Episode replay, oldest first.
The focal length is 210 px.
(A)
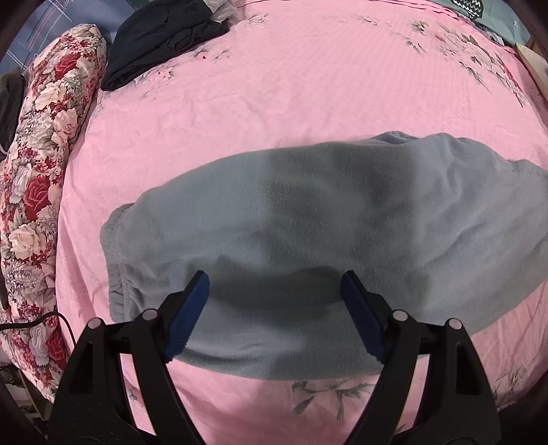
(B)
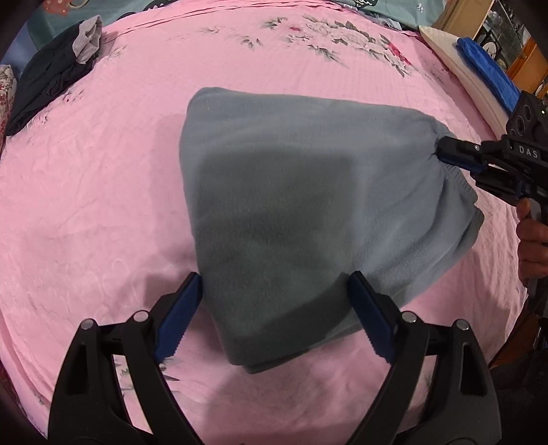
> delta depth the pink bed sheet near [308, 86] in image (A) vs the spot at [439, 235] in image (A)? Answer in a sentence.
The range offset of the pink bed sheet near [308, 86] in image (A) beyond the spot at [439, 235] in image (A) is 5.9 cm.
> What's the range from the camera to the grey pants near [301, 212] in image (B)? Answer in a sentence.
The picture puts the grey pants near [301, 212] in image (B) at a depth of 11.4 cm.
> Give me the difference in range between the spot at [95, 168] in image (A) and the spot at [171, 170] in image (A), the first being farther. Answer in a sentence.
Depth-wise, the spot at [95, 168] in image (A) exceeds the spot at [171, 170] in image (A) by 3.1 cm.
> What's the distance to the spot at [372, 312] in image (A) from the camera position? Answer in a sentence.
The camera sees the spot at [372, 312] in image (A) at a depth of 7.4 cm.
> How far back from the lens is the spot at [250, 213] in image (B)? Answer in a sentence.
The estimated depth of the spot at [250, 213] in image (B) from the camera is 11.1 cm.
